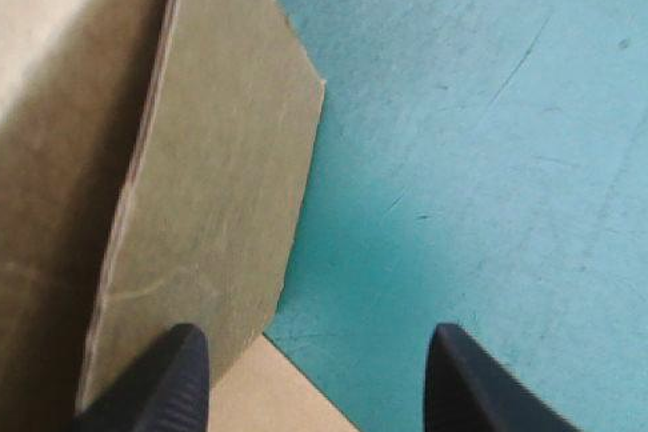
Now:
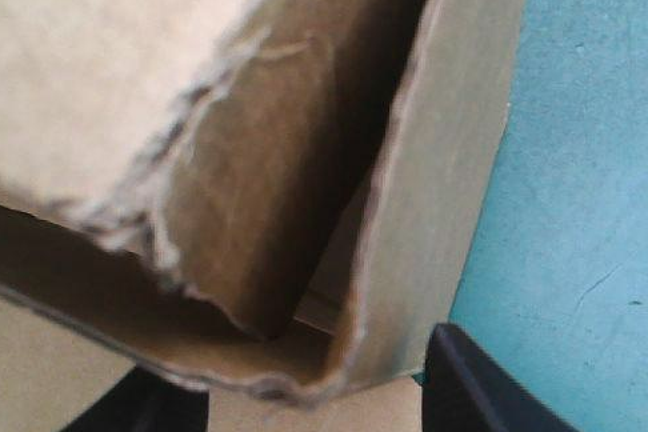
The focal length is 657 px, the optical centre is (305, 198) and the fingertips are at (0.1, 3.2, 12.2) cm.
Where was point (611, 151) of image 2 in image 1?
[402, 89]
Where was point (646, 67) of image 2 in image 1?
[430, 11]
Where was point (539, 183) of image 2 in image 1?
[345, 120]
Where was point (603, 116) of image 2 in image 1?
[395, 58]
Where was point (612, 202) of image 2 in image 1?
[404, 133]
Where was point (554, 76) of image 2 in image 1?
[353, 22]
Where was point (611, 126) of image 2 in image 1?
[402, 66]
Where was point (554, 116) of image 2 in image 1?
[355, 59]
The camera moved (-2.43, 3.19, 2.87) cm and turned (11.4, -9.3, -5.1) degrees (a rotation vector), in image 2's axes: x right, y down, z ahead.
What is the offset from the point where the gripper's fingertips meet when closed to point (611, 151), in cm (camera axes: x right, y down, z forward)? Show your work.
Match in image 1: (402, 89)
Lens distortion: small
Corrected for the turn = (402, 89) rotated by (-11.4, 9.3, 5.1) degrees = (517, 233)
Disparity in x = 517 - 611 = -94 px
Pixels from centre = 517 - 305 = 212 px
Depth = (focal length × move right - pixels from centre × move ahead) / disparity = (657 × (-2.43) - 212 × 2.87) / (-94) = (-1596.51 - 608.44) / (-94) = -2204.95 / (-94) = 23.5 cm
Right of the camera = (x - centre x) × depth / focal length = (611 - 305) × 23.5 / 657 = 10.9 cm
Down from the camera = (y - centre y) × depth / focal length = (151 - 198) × 23.5 / 657 = -1.7 cm
From the fingertips = (right, down, depth) - fingertips = (10.9, -1.7, 23.5) - (0.1, 3.2, 12.2) = (10.8, -4.9, 11.3) cm
If I closed now, would that point be between the fingertips? no
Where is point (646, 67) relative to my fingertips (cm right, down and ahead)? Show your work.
Match in image 1: (430, 11)
Lens distortion: small
Corrected for the turn = (430, 11) rotated by (-11.4, 9.3, 5.1) degrees = (550, 158)
Disparity in x = 550 - 646 = -96 px
Pixels from centre = 550 - 305 = 245 px
Depth = (focal length × move right - pixels from centre × move ahead) / disparity = (657 × (-2.43) - 245 × 2.87) / (-96) = (-1596.51 - 703.15) / (-96) = -2299.66 / (-96) = 24.0 cm
Right of the camera ≈ 12.3 cm
Down from the camera ≈ -4.7 cm
From the fingertips = (right, down, depth) - fingertips = (12.3, -4.7, 24.0) - (0.1, 3.2, 12.2) = (12.2, -7.9, 11.8) cm
If I closed now, would that point be between the fingertips? no
